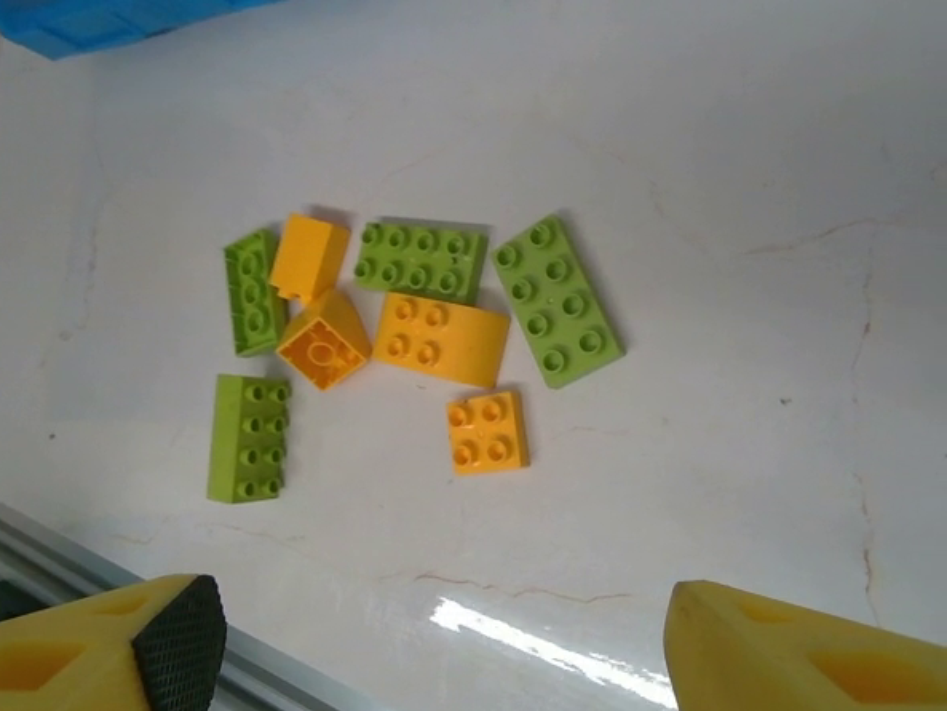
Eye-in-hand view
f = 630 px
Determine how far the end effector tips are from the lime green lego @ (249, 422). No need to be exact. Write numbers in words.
twenty-three centimetres
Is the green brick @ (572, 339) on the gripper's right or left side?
right
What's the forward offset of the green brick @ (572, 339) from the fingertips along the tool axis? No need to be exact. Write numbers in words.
sixteen centimetres
